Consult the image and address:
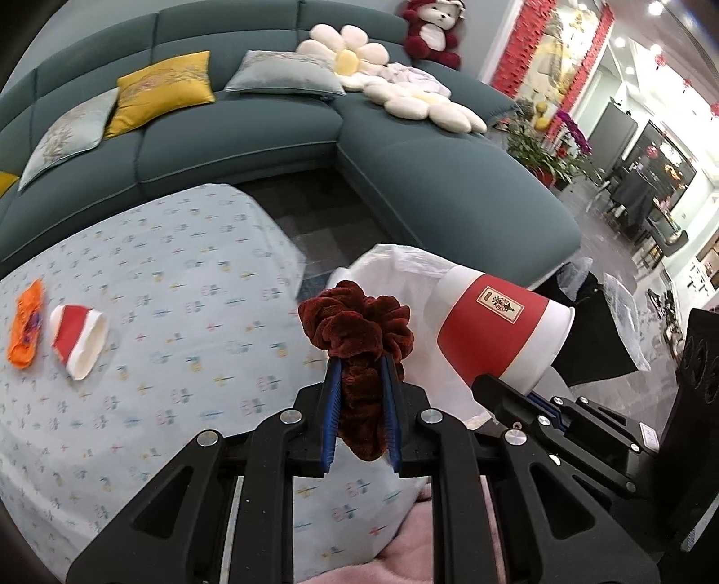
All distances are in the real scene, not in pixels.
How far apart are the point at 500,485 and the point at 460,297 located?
115 mm

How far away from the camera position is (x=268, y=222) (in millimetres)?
484

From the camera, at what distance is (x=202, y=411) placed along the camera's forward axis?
0.734ft

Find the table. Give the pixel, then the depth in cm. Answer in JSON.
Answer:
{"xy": [157, 270], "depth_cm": 29.8}

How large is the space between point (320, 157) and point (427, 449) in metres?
0.994

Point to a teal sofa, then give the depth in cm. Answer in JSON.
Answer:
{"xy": [450, 189], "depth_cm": 63.3}

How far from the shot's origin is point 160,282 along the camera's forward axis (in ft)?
0.948

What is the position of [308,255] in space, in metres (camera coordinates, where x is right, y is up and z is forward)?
(-0.182, 0.128, 0.949)

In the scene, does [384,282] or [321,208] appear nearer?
[384,282]

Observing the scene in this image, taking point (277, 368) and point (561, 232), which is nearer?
point (277, 368)

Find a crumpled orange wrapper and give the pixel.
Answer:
(27, 333)

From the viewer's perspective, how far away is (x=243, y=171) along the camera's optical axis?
0.785 metres

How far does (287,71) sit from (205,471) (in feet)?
3.563

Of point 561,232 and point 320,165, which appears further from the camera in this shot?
point 320,165

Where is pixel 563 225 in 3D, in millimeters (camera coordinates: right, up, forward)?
(707, 231, 755)

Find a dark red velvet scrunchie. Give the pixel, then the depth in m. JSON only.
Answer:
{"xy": [355, 330], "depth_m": 0.119}

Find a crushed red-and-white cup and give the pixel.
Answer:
(79,342)

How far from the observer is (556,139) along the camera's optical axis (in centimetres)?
173.3

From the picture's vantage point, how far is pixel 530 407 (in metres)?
0.109

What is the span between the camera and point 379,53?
105.3 cm

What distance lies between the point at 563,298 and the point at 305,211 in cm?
100.8

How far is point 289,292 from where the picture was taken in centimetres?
32.8
